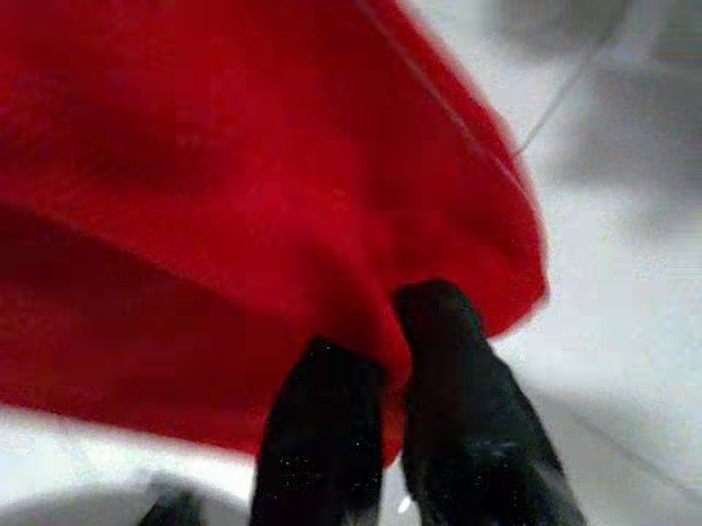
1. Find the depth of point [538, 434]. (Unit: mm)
~60 mm
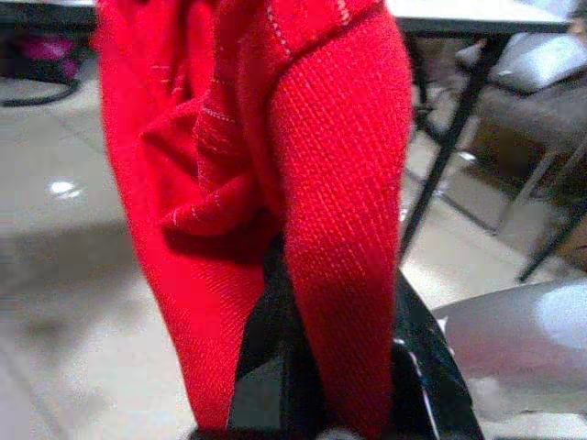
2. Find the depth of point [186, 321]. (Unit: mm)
~103 mm
